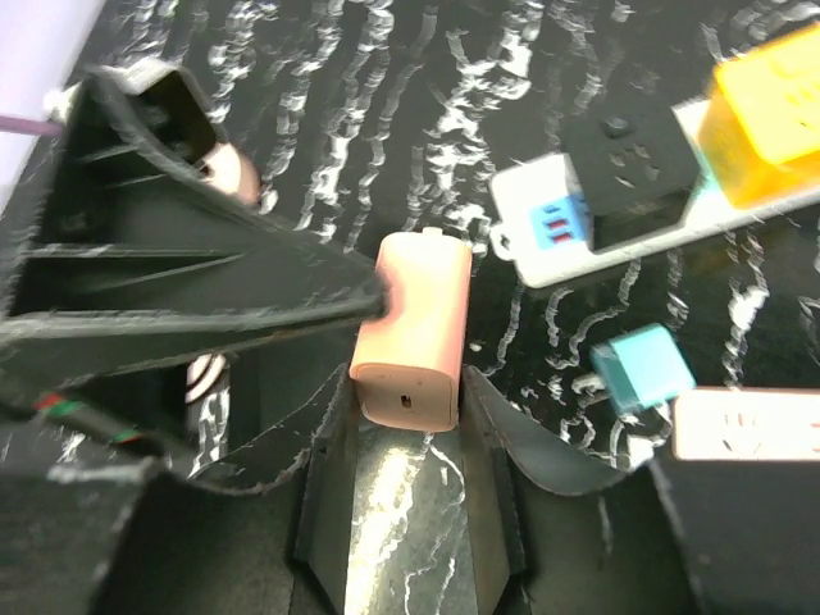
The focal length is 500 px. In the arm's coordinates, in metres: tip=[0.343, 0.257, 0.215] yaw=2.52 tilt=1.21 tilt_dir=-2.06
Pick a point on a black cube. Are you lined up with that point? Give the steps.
Black cube: at (636, 169)
Where the gripper would land if lowered vertically: (409, 378)
Error right in the image ≈ 0.086 m
Error up in the image ≈ 0.122 m
Image right, in the arm's axes = (cos(yaw), sin(yaw)) = (cos(2.52), sin(2.52)) = (-0.813, 0.582)
Image up, in the arm's axes = (-sin(yaw), cos(yaw)) = (-0.582, -0.813)
Move = error right * image right + error up * image up = 0.086 * (-0.813, 0.582) + 0.122 * (-0.582, -0.813) = (-0.141, -0.049) m
New position = tip + move = (0.343, 0.257) + (-0.141, -0.049) = (0.202, 0.208) m
Length of the move = sqrt((-0.141)^2 + (-0.049)^2) = 0.149 m
Lined up (within 0.02 m)? 0.149 >= 0.02, so no
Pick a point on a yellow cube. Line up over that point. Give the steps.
Yellow cube: at (759, 137)
Where the gripper would land if lowered vertically: (409, 378)
Error right in the image ≈ 0.144 m
Error up in the image ≈ 0.129 m
Image right, in the arm's axes = (cos(yaw), sin(yaw)) = (cos(2.52), sin(2.52)) = (-0.813, 0.582)
Image up, in the arm's axes = (-sin(yaw), cos(yaw)) = (-0.582, -0.813)
Move = error right * image right + error up * image up = 0.144 * (-0.813, 0.582) + 0.129 * (-0.582, -0.813) = (-0.192, -0.021) m
New position = tip + move = (0.343, 0.257) + (-0.192, -0.021) = (0.151, 0.236) m
Length of the move = sqrt((-0.192)^2 + (-0.021)^2) = 0.193 m
Already lined up (within 0.02 m)? 0.193 >= 0.02, so no
